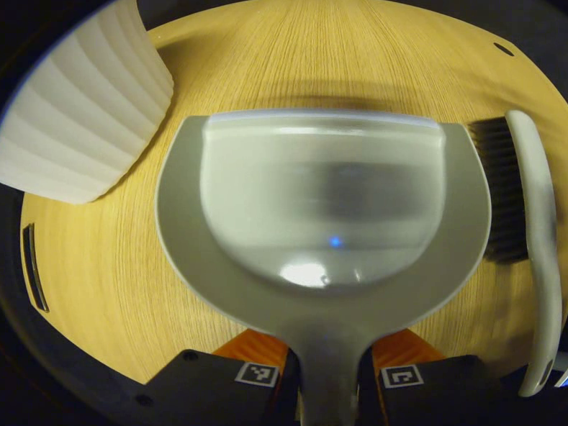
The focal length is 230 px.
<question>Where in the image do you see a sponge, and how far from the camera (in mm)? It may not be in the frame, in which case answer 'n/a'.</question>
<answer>n/a</answer>
<question>how far away is the pale grey plastic dustpan at <325, 197> from the camera in this shot
Measure in mm. Use a full sentence. It may not be in the frame, in which case answer 'n/a'.</question>
<answer>The estimated depth of the pale grey plastic dustpan at <325, 197> from the camera is 148 mm.</answer>
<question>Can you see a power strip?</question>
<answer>nope</answer>
